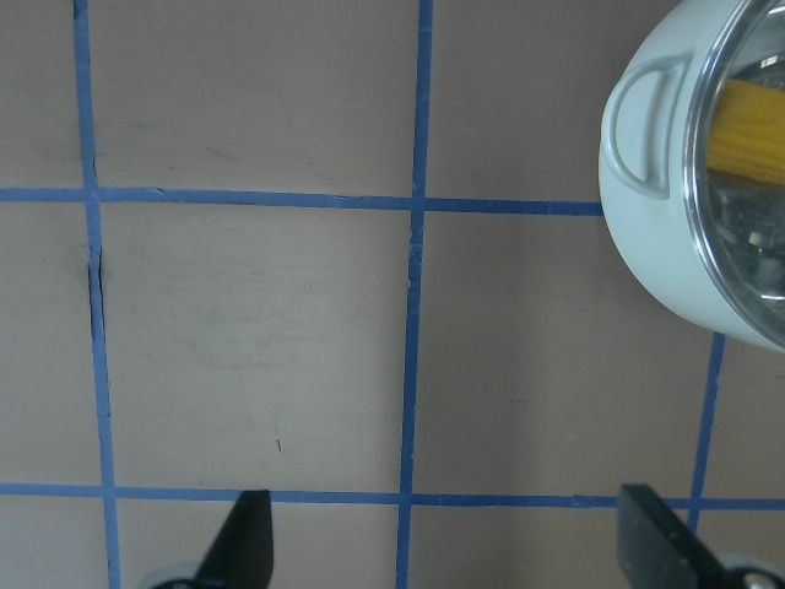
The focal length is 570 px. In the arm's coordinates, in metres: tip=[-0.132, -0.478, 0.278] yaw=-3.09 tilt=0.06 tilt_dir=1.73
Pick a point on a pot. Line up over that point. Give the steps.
Pot: pixel (699, 233)
Spot straight below the gripper: (409, 309)
Error right in the picture: about 0.148 m
Error up in the picture: about 0.065 m
Picture right, in the arm's axes = (cos(yaw), sin(yaw)) = (cos(-3.09), sin(-3.09)) = (-0.999, -0.052)
Picture up, in the arm's axes = (-sin(yaw), cos(yaw)) = (0.052, -0.999)
Move = error right * picture right + error up * picture up = 0.148 * (-0.999, -0.052) + 0.065 * (0.052, -0.999) = (-0.144, -0.073) m
Goal = tip + move = (-0.132, -0.478) + (-0.144, -0.073) = (-0.276, -0.551) m
Distance to move = sqrt((-0.144)^2 + (-0.073)^2) = 0.161 m
Lined up to begin with (within 0.02 m)? 0.161 >= 0.02, so no
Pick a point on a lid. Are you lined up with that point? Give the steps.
Lid: pixel (734, 153)
Spot straight below the gripper: (409, 309)
Error right in the picture: about 0.190 m
Error up in the picture: about 0.109 m
Picture right, in the arm's axes = (cos(yaw), sin(yaw)) = (cos(-3.09), sin(-3.09)) = (-0.999, -0.052)
Picture up, in the arm's axes = (-sin(yaw), cos(yaw)) = (0.052, -0.999)
Move = error right * picture right + error up * picture up = 0.190 * (-0.999, -0.052) + 0.109 * (0.052, -0.999) = (-0.184, -0.119) m
Goal = tip + move = (-0.132, -0.478) + (-0.184, -0.119) = (-0.316, -0.597) m
Distance to move = sqrt((-0.184)^2 + (-0.119)^2) = 0.219 m
Lined up (within 0.02 m)? 0.219 >= 0.02, so no
